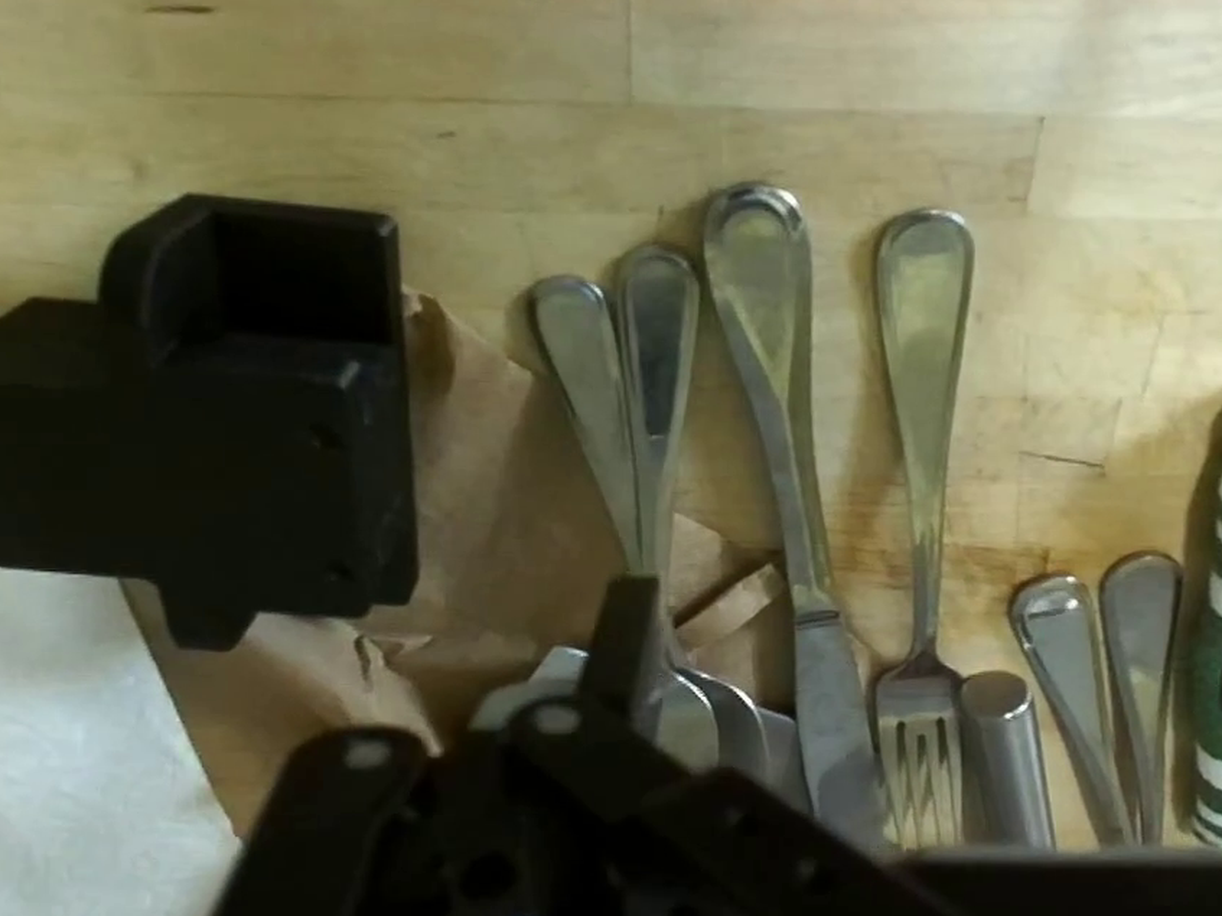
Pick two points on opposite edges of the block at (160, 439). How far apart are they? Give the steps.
Real size ≈ 8.9 cm
Edges: (144, 218), (175, 633)
Size in pixels = sqrt((175 - 144)^2 + (633 - 218)^2) = 416 px
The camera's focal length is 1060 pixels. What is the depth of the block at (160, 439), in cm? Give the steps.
Depth = focal length * real size / size in pixels = 1060 * 8.9 / 416 = 22.7 cm
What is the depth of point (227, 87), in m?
0.219
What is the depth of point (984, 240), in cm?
24.8
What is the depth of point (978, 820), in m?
0.340
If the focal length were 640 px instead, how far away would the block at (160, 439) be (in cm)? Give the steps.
Depth = focal length * real size / size in pixels = 640 * 8.9 / 416 = 13.7 cm
